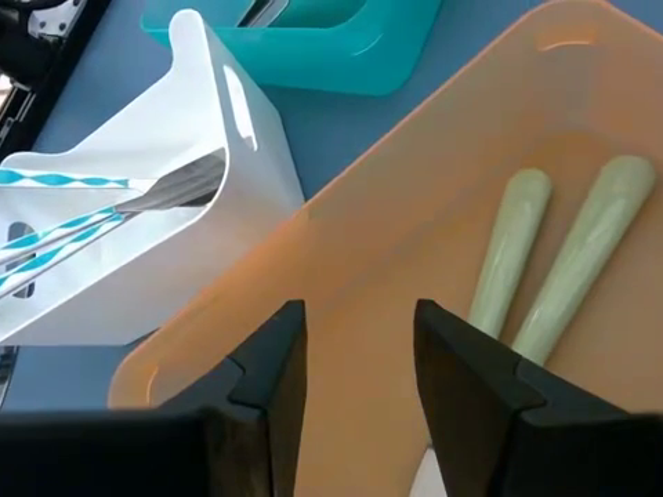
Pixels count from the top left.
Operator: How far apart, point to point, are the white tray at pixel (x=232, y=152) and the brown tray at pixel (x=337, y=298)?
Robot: 9.4 centimeters
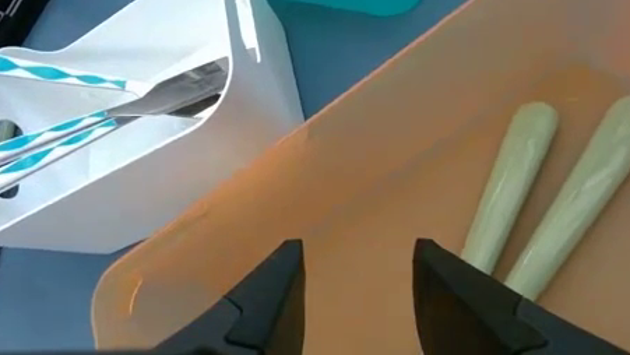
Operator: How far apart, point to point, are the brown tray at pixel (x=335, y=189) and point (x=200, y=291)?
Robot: 9.1 centimeters
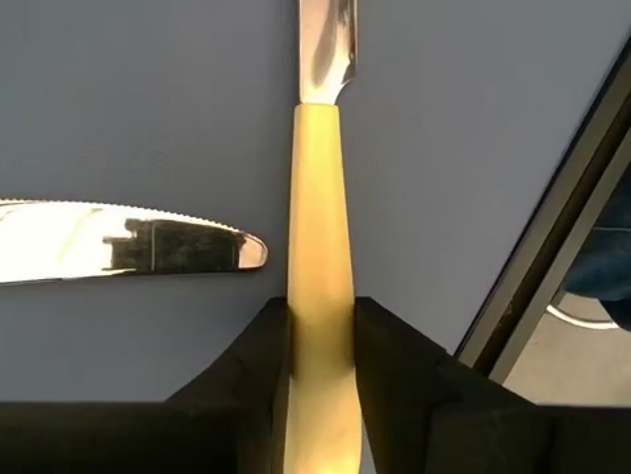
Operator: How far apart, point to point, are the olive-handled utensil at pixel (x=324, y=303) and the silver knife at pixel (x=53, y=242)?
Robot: 6.0 centimeters
